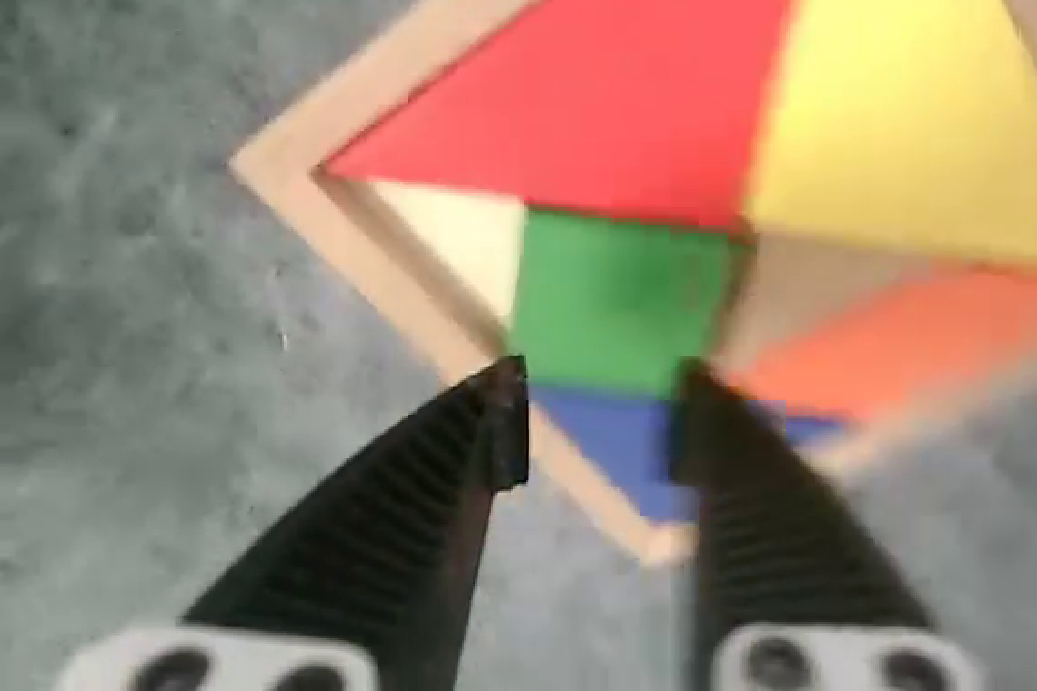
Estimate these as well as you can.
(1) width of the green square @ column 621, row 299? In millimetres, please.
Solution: 37 millimetres.
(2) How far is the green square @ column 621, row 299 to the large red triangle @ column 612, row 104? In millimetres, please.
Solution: 36 millimetres.
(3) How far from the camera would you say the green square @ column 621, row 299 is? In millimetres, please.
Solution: 149 millimetres.
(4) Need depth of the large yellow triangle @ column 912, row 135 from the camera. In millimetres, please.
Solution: 135 millimetres.
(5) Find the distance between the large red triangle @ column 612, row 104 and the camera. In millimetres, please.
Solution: 134 millimetres.
